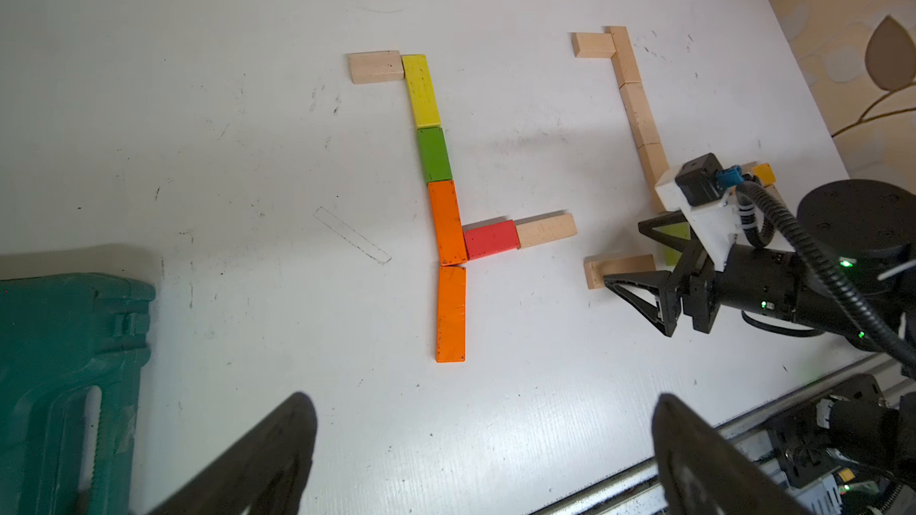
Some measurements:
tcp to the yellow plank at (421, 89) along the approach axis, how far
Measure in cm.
36.2 centimetres

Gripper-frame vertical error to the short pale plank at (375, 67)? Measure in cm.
up 5.8 centimetres

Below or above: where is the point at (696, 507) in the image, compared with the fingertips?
below

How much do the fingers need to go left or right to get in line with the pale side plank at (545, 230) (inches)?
right 2.8 inches

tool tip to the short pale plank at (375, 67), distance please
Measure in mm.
393 millimetres

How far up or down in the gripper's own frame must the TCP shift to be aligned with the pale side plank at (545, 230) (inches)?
down 4.0 inches

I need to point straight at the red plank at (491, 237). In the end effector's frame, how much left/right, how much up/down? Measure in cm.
right 0.7 centimetres / down 9.7 centimetres

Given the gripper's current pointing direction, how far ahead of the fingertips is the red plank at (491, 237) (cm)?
26.2 centimetres

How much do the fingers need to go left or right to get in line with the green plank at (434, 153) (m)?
left 0.057 metres

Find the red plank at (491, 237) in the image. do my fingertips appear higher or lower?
lower

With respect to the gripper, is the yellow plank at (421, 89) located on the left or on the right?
left

